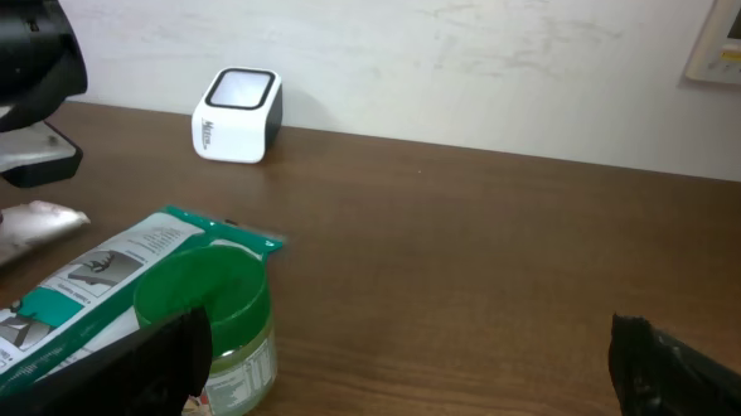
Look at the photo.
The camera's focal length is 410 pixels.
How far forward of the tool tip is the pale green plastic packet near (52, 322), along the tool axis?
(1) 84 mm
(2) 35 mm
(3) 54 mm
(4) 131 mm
4
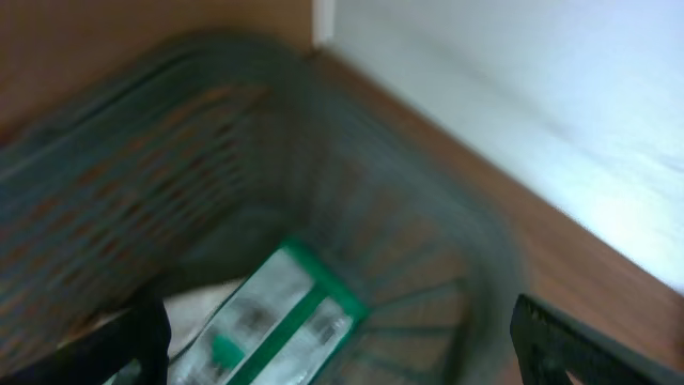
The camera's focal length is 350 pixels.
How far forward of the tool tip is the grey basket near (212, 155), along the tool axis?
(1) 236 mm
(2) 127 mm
1
